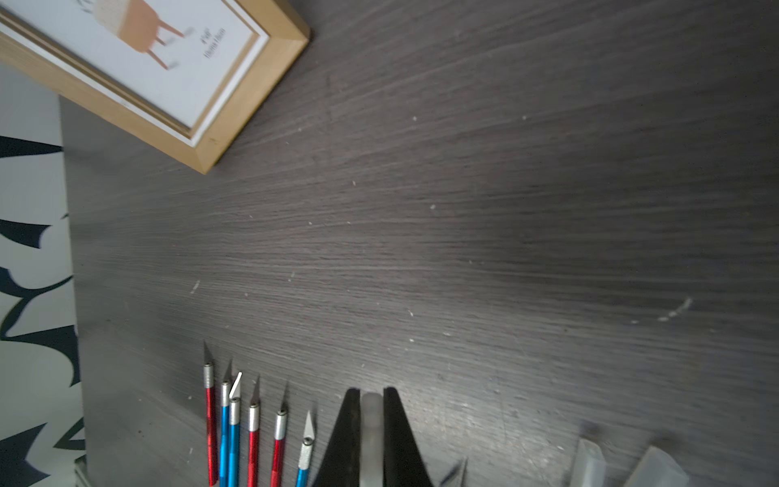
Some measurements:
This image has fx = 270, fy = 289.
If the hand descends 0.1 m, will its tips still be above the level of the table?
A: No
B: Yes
A
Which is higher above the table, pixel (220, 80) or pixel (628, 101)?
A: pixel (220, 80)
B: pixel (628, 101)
A
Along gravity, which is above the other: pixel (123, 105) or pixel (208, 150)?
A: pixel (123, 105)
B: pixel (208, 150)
A
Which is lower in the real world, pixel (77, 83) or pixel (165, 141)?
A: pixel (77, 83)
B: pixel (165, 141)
B
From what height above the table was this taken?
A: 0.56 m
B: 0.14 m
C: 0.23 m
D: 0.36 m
B
